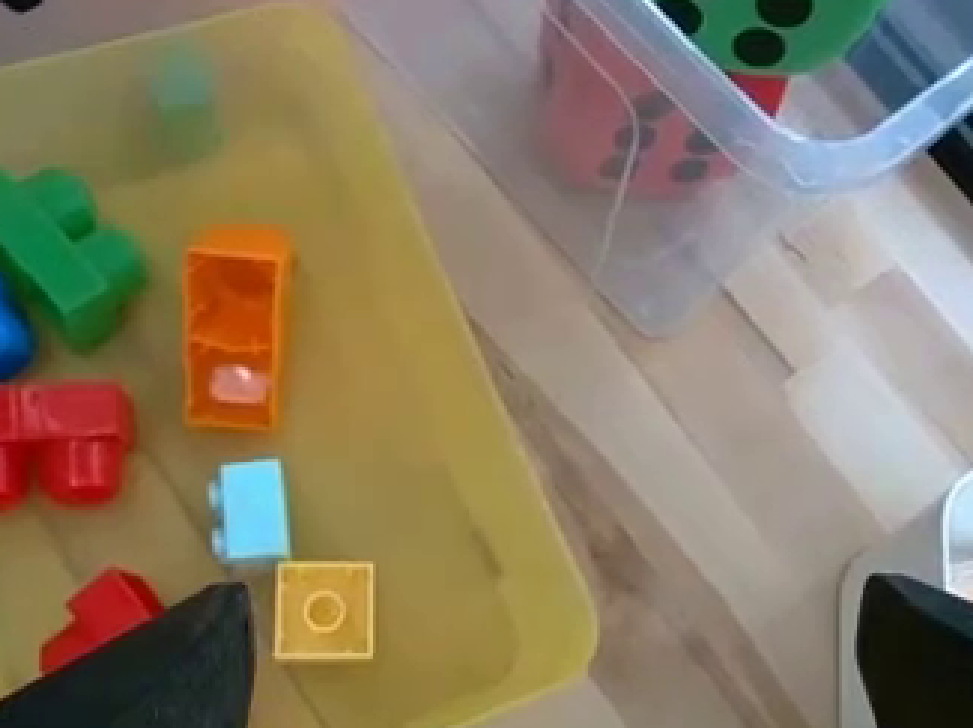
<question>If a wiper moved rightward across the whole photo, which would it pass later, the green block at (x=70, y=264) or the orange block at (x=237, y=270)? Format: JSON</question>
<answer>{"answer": "the orange block"}</answer>
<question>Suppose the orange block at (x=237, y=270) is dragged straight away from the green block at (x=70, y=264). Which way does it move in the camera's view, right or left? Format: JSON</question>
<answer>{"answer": "right"}</answer>
